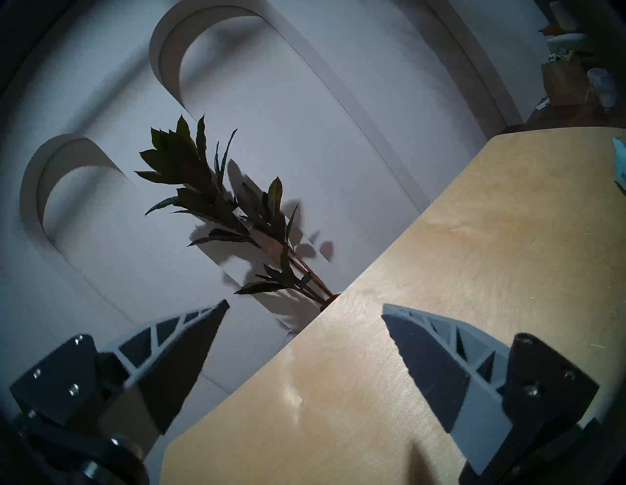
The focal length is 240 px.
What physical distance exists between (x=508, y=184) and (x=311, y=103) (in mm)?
1404

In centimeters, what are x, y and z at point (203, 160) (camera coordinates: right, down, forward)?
(-49.1, -38.1, 109.0)

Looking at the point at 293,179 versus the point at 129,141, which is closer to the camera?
the point at 129,141

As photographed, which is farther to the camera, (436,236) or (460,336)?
(436,236)

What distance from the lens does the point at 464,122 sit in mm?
1767

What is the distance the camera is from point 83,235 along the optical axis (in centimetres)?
133.3

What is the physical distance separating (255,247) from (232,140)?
68.7 cm

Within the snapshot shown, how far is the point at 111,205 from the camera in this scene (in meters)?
1.346

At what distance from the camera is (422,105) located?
1464 mm

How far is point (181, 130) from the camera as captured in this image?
3.089 feet

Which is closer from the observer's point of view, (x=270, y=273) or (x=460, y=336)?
(x=460, y=336)

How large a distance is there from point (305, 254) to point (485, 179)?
113.4cm

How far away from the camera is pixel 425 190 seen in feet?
5.202

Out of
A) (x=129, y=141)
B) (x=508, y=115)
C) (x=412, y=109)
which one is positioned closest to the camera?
(x=129, y=141)

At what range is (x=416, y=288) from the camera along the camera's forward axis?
386mm

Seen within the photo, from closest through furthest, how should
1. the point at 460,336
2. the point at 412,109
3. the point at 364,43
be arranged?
the point at 460,336
the point at 364,43
the point at 412,109

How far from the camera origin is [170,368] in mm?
70

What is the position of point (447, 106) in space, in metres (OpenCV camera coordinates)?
(1.118, -1.068, 1.710)

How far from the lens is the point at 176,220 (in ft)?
4.269

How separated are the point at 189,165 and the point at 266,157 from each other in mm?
634

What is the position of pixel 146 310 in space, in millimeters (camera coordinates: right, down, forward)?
(-1101, 478, 1513)

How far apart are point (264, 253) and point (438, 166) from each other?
1327 millimetres

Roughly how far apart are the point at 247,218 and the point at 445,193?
929mm
